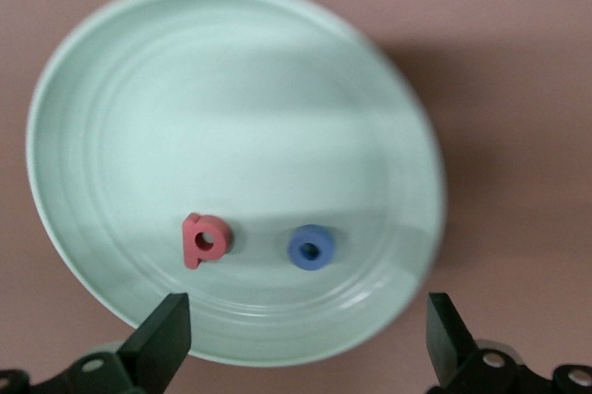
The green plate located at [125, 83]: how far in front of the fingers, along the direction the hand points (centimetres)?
Approx. 3.5 cm.
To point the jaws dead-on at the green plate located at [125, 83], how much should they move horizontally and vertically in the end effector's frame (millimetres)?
Left: 90 mm, then up: 91 mm.
